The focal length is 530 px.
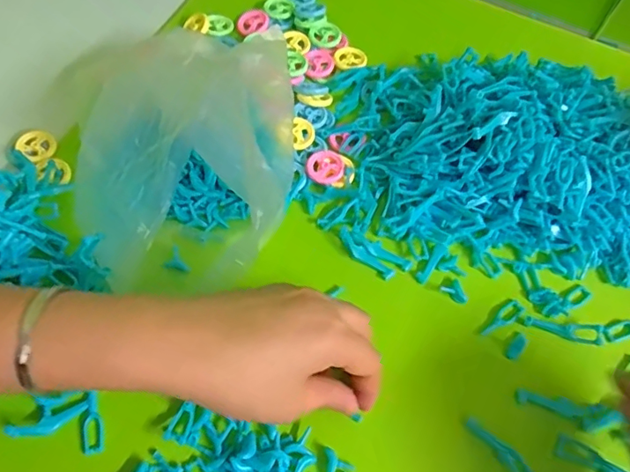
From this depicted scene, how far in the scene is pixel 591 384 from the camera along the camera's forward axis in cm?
34.4

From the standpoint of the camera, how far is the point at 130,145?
326mm

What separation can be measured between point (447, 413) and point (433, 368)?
30mm

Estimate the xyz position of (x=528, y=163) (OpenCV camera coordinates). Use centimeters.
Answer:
(15.4, -5.3, 38.2)

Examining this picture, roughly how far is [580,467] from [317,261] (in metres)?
0.21

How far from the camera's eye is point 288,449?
0.32 meters

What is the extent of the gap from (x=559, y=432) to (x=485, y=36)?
14.62 inches

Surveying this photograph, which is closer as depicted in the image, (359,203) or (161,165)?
(161,165)

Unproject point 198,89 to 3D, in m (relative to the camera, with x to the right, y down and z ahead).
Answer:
(-0.063, -0.079, 0.285)

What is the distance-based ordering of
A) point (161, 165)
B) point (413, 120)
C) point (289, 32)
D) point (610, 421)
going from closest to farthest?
point (161, 165)
point (610, 421)
point (413, 120)
point (289, 32)

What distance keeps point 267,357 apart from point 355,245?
13.9 centimetres

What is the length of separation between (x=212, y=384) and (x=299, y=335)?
0.161 feet

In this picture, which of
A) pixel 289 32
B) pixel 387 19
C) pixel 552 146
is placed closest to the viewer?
pixel 552 146

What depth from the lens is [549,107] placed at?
1.307 ft

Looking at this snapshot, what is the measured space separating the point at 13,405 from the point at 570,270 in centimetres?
38.6

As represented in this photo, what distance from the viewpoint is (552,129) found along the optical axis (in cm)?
39.0

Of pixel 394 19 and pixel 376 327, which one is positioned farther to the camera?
pixel 394 19

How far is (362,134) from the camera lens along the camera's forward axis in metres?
0.43

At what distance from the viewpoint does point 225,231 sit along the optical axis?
0.39 meters

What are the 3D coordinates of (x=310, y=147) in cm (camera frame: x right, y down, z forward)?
(-0.4, -7.1, 42.3)

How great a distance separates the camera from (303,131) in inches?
16.62

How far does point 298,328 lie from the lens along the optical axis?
274 millimetres

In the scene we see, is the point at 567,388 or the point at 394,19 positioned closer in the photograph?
the point at 567,388
